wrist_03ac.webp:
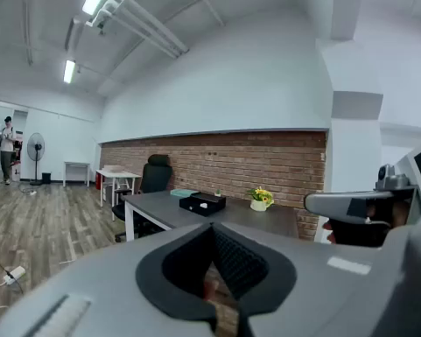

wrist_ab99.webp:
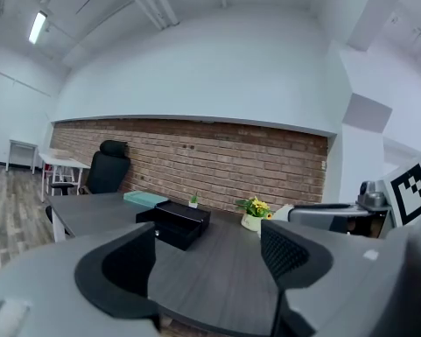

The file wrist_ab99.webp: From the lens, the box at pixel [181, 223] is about 0.6 m away.
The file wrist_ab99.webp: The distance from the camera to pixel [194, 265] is 0.4 m.
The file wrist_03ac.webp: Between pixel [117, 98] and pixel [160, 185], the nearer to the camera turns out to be pixel [160, 185].
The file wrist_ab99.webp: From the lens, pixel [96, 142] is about 1.5 m away.
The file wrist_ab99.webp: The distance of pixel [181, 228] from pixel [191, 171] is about 0.6 m.
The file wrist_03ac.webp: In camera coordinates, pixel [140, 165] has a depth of 2.3 m.
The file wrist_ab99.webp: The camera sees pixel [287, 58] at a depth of 0.8 m.
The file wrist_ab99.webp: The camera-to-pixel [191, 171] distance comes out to 1.1 m.
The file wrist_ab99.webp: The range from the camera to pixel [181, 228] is 0.6 m.
